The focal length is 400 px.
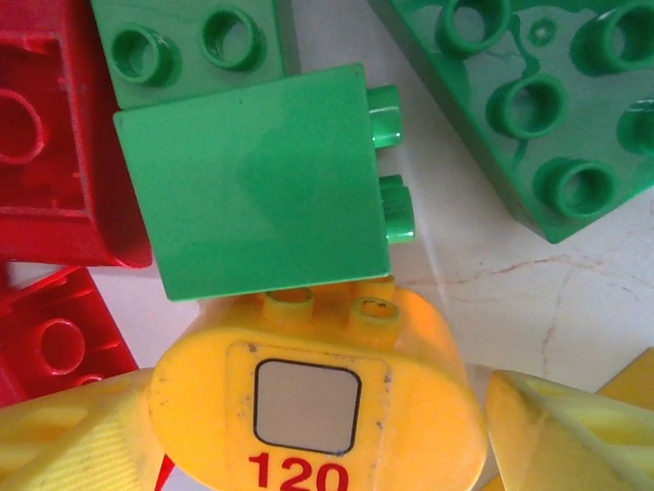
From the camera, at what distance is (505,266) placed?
92 mm

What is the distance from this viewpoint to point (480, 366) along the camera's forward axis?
10.0 cm

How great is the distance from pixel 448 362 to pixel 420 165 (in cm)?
4.2

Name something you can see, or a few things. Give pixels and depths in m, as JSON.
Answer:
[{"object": "rounded yellow brick", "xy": [312, 358], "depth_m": 0.064}]

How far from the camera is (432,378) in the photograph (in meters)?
0.064

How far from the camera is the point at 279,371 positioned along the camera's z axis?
6.6 cm

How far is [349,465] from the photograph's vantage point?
70 millimetres

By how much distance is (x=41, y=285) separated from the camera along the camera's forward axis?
0.090 metres

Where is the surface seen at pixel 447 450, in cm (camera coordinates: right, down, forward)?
(2.1, 3.5, 6.9)

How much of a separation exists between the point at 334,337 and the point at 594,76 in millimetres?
57

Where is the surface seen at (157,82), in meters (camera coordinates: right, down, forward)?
(-0.028, -0.028, 0.068)

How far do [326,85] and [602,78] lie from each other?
1.71 inches

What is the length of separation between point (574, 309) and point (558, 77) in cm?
5.6

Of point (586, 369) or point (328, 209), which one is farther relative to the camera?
point (586, 369)

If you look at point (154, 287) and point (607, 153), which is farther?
point (154, 287)

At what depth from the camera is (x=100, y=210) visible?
0.250ft

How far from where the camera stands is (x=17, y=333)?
0.273 ft
